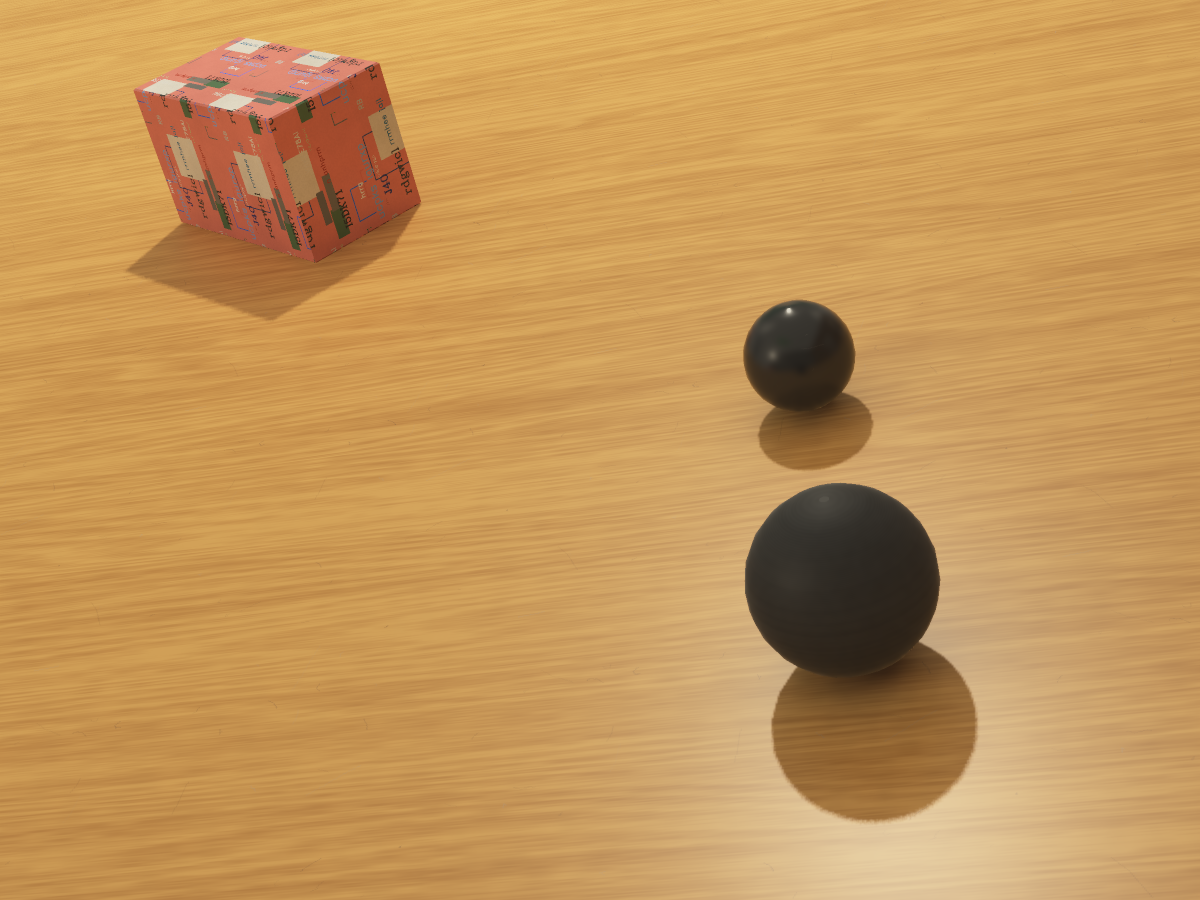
Question: Which sits closer to the camera, the ball @ <842, 580> or the box @ <280, 146>, in this frame?
Answer: ball

Question: How far apart are the ball @ <842, 580> and the box @ <280, 146> in real space, point to point? Answer in metres. Leave out the unit.
Answer: 0.453

Question: Estimate the camera's range to pixel <152, 174>. Answer in metres. Leave out the unit.
Answer: 1.156

